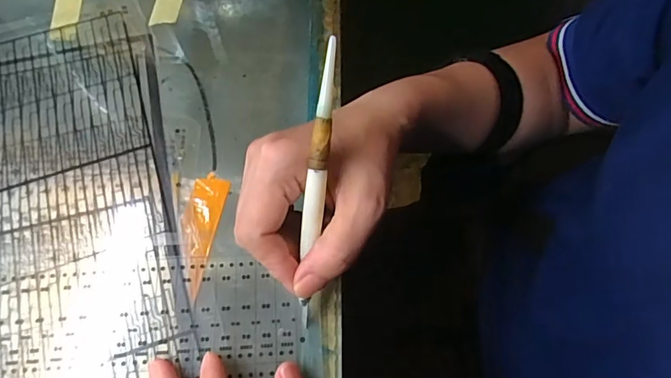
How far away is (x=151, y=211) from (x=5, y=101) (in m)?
0.141

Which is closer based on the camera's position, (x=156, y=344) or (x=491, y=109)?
(x=156, y=344)

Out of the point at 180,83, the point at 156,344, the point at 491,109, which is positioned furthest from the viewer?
the point at 180,83

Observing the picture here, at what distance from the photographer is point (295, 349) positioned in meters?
0.251

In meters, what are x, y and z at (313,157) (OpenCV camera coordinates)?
(-0.011, -0.015, 0.219)

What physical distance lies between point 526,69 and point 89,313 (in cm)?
33.4

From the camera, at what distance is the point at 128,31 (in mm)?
342

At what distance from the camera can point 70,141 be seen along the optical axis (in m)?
0.301

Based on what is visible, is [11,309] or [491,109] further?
[491,109]

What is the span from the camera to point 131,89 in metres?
0.319

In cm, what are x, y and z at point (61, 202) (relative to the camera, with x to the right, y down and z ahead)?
(-16.8, 0.8, 28.3)

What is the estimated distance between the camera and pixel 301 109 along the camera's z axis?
0.521 meters

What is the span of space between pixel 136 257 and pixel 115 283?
18mm

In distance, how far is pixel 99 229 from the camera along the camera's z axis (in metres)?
0.275

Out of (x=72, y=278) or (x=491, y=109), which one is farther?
(x=491, y=109)

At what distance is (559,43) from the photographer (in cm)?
35.2

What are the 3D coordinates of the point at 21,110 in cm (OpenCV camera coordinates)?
(-21.3, -5.3, 31.2)

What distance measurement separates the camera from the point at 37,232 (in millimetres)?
275

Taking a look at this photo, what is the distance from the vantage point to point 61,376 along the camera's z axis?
243mm

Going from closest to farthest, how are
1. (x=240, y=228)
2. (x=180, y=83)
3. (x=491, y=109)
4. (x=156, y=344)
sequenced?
1. (x=240, y=228)
2. (x=156, y=344)
3. (x=491, y=109)
4. (x=180, y=83)

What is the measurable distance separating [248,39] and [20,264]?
36.8cm

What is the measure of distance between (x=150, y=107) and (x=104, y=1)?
108 millimetres

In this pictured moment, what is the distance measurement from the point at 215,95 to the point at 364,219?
348 mm
